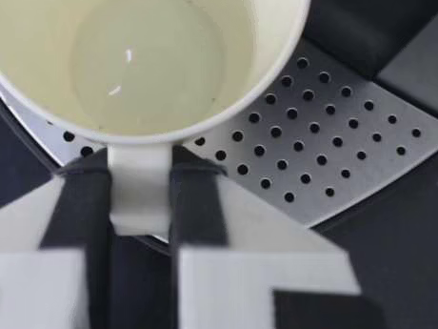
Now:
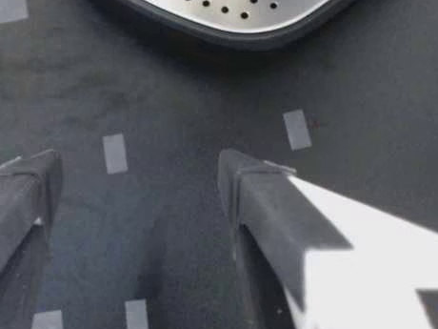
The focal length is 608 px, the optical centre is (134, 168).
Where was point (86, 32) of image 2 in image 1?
[8, 173]
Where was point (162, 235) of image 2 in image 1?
out of view
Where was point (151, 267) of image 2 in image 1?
out of view
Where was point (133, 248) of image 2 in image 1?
out of view
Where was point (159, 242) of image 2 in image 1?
out of view
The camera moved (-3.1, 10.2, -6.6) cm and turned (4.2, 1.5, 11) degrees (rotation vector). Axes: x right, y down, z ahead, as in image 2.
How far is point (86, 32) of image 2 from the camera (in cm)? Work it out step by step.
Match in image 1: (8, 173)
Lens distortion: small
Without the rotation = (8, 173) rotated by (-4.2, -1.5, -11) degrees = (-2, 243)
Disparity in y = 243 − 32 = 211 px
Pixels from centre = 243 − 168 = 75 px
Depth = (focal length × move down − pixels from centre × move ahead) ÷ disparity = (608 × 10.2 − 75 × (-6.6)) ÷ 211 = (6201.6 − (-495)) ÷ 211 = 6696.6 ÷ 211 = 31.7 cm
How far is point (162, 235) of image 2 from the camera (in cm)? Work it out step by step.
Match in image 1: out of view, so can't triangulate
Depth by eye ≈ 28.9 cm
